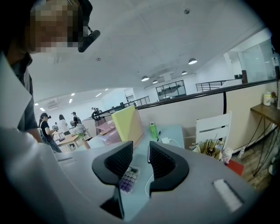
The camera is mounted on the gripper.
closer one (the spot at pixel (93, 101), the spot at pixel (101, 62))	the spot at pixel (101, 62)
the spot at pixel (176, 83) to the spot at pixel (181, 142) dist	7.44 m
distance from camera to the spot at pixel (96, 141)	0.78 m
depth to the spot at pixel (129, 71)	4.57 m
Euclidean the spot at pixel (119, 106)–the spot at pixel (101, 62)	2.78 m
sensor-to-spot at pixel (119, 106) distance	4.19 m
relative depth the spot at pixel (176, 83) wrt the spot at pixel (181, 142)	5.80 m
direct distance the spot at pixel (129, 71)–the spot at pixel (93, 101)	5.18 m
